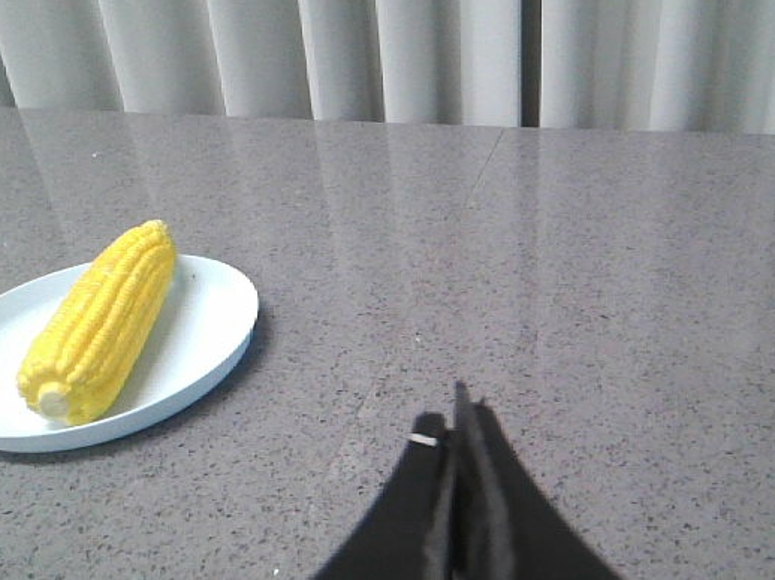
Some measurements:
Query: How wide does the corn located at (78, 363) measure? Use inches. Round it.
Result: 2
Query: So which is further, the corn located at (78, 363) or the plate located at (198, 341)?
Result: plate
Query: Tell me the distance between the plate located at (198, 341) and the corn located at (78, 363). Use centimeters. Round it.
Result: 8
